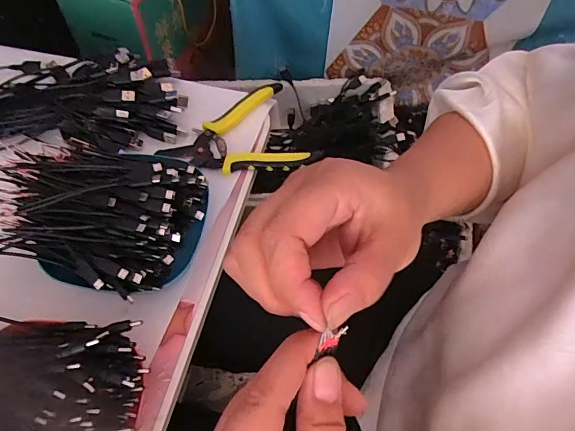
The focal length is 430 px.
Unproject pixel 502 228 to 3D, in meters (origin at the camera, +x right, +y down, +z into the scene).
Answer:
(0.132, 0.008, 0.266)

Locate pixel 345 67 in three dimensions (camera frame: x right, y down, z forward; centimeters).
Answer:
(11.0, -27.9, 81.7)

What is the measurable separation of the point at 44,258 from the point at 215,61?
762mm

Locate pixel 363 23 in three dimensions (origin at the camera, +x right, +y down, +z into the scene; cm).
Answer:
(13.0, -33.0, 74.6)

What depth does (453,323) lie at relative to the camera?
268mm

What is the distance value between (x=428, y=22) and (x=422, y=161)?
0.54 meters

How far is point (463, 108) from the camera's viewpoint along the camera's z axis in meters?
0.32

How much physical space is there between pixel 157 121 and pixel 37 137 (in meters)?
0.13

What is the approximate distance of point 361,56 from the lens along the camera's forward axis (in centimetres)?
79.3

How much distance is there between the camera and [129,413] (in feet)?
0.97

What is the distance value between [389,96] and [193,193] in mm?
487

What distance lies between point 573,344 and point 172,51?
31.36 inches

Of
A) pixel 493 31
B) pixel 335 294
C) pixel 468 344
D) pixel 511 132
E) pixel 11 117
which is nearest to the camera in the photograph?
pixel 335 294

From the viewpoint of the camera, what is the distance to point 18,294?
360 mm

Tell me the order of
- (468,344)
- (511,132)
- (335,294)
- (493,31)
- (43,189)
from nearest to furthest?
(335,294)
(468,344)
(511,132)
(43,189)
(493,31)

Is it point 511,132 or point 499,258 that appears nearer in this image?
point 499,258

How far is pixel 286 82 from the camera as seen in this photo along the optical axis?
79.6 cm

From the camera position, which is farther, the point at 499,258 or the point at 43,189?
the point at 43,189

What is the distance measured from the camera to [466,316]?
25.7cm

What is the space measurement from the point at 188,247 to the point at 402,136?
17.64 inches

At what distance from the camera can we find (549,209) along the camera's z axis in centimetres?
24.4

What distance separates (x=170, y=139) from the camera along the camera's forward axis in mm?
465

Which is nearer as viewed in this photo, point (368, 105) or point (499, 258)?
point (499, 258)
